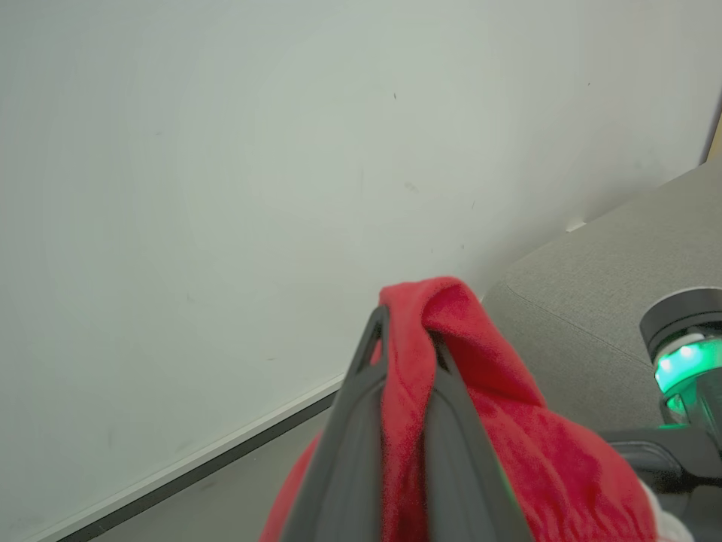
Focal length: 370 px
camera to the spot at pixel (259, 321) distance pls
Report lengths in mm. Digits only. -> 670
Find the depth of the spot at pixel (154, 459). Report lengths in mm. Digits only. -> 681
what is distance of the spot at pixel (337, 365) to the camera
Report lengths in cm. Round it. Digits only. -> 80
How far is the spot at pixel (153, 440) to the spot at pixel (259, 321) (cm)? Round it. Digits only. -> 29
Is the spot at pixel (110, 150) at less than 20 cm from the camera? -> No.
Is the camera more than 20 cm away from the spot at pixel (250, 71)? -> Yes.
